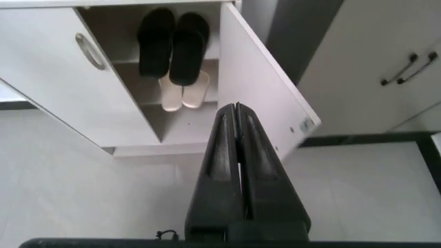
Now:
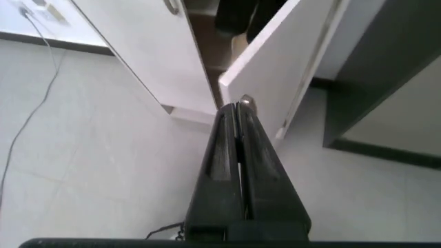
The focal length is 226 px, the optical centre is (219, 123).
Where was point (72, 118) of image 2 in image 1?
out of view
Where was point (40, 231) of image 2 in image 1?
out of view
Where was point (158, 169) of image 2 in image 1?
[110, 213]
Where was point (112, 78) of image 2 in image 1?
[37, 131]
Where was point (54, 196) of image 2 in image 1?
out of view
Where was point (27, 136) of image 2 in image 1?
out of view
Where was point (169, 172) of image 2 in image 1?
[123, 213]
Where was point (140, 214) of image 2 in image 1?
out of view
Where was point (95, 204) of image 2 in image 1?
out of view
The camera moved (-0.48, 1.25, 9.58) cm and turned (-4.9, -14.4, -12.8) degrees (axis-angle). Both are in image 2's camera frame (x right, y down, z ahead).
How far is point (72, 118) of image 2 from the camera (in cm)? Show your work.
Match in image 1: out of view, so can't triangulate
Depth by eye ≈ 131.7 cm
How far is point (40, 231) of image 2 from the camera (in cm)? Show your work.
Match in image 1: out of view, so can't triangulate
Depth by eye ≈ 110.9 cm
